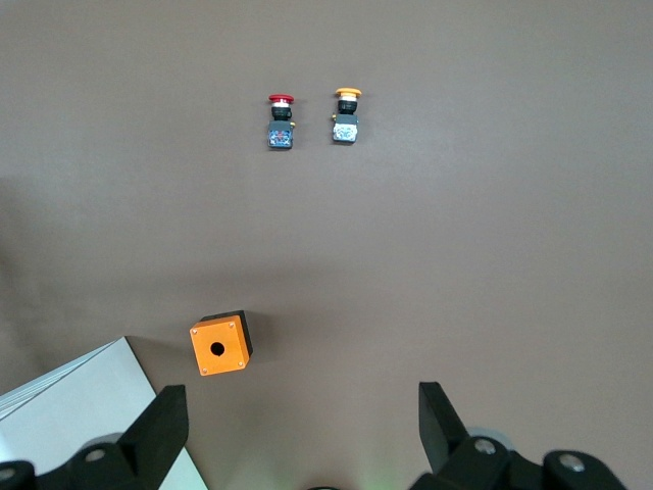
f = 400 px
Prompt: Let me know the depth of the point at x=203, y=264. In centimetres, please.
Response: Approx. 65.1 cm

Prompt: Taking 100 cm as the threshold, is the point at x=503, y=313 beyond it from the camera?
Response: No

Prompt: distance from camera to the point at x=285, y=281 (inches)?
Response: Approx. 25.7 in

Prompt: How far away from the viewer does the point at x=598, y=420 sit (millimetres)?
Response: Approx. 681 mm

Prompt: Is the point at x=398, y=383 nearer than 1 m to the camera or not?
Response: Yes

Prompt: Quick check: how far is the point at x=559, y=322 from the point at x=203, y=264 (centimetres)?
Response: Approx. 60.3 cm

